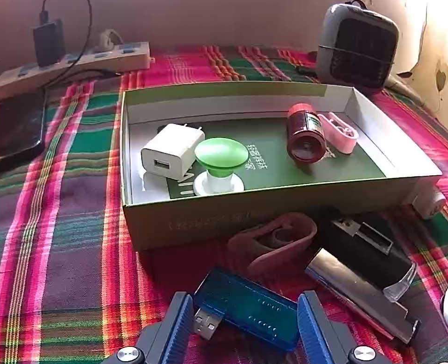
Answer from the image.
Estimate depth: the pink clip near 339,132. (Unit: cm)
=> 24.3 cm
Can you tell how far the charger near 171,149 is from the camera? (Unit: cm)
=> 19.0 cm
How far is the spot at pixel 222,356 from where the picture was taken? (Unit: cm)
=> 11.4 cm
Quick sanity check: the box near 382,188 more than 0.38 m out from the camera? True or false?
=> False
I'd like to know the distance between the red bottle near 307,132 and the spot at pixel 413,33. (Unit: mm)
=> 548 mm
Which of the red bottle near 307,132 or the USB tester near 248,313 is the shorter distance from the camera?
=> The USB tester
